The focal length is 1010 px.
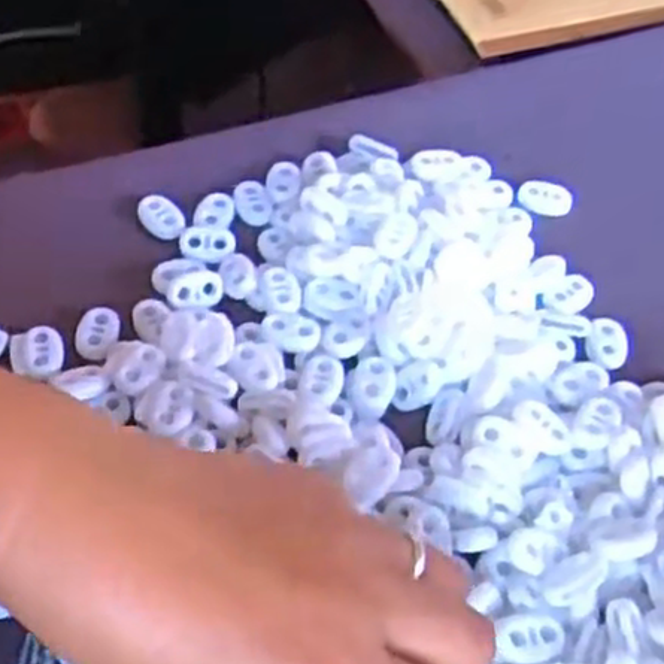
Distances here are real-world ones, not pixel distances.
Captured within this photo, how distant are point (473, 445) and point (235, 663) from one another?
13.9 centimetres

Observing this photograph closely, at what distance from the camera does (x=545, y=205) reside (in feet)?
1.521

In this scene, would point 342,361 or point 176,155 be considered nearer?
point 342,361

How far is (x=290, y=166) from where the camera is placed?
445 millimetres

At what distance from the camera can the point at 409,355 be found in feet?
1.242

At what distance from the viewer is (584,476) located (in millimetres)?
361

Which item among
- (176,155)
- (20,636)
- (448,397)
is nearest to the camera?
(20,636)

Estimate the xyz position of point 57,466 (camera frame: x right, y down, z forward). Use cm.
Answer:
(-7.2, 3.5, 25.8)

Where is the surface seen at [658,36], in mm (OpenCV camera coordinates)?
(172, -157, 568)

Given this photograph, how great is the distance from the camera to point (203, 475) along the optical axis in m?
0.272

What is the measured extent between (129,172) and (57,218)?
0.036m

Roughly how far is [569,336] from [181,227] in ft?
0.527

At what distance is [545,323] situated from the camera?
0.410 metres

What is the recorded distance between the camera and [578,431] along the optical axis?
368 millimetres

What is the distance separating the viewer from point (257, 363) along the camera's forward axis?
1.219ft

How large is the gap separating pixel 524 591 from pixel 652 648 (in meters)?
0.040

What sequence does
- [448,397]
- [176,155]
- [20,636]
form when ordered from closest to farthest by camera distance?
1. [20,636]
2. [448,397]
3. [176,155]

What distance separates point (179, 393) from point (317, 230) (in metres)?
0.097

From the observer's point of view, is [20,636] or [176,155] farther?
[176,155]

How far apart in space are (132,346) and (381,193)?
0.126m

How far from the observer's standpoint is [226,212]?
42.3cm

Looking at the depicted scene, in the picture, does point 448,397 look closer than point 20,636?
No

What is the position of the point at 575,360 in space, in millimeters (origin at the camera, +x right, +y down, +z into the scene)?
(93, 11, 403)
